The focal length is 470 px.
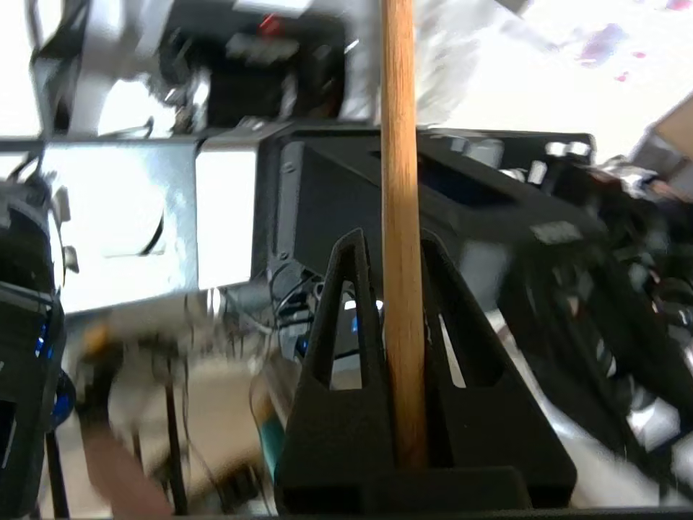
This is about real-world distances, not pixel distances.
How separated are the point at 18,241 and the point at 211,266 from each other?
0.171m

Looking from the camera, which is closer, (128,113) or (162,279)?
(162,279)

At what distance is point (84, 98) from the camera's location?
615 millimetres

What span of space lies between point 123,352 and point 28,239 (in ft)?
3.913

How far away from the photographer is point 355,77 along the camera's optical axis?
0.791 meters

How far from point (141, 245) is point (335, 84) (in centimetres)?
51.1

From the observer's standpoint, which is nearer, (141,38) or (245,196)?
(245,196)

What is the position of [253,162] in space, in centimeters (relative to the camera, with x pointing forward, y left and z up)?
(41.8, 8.5, 8.9)

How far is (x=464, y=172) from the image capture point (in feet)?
1.401

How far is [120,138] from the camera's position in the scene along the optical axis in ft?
1.198

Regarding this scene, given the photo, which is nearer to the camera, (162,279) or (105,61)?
(162,279)

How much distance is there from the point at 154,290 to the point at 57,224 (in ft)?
0.322

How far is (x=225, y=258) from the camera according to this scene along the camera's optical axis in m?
0.445

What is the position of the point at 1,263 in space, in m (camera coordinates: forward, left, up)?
(0.281, 0.213, -0.002)

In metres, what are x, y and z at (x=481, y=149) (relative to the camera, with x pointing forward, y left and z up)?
(0.566, -0.161, 0.134)

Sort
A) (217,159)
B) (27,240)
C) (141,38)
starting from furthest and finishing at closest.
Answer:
(141,38) → (217,159) → (27,240)

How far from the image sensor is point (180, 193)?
1.311ft

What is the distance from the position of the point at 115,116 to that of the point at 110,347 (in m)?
0.898

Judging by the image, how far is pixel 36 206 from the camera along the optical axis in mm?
337

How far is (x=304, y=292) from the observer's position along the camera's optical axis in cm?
53.4

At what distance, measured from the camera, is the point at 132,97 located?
637mm

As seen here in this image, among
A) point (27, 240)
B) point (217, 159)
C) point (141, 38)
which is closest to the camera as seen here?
point (27, 240)

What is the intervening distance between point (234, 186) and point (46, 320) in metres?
0.202
